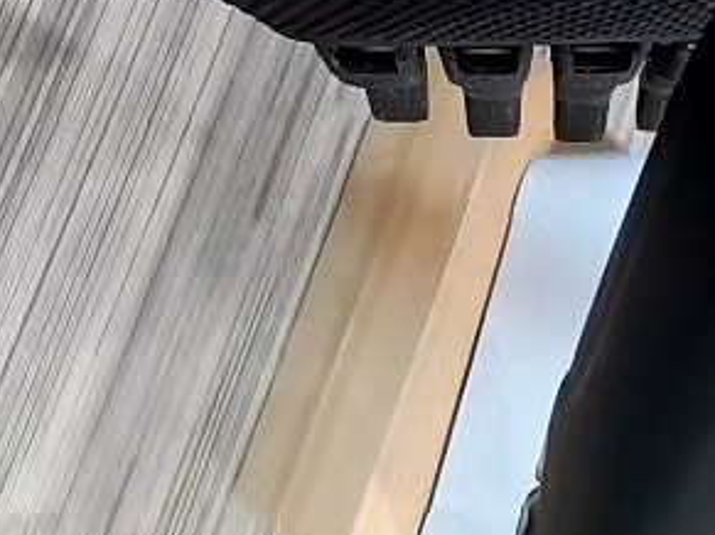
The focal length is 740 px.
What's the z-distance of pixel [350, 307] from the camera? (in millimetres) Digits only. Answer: 790
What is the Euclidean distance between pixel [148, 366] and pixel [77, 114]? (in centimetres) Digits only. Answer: 23.7
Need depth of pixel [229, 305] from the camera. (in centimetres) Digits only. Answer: 80.2
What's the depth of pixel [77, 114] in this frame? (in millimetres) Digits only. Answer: 674
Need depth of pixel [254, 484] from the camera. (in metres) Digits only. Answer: 0.826
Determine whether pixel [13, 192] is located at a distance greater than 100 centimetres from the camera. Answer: No.
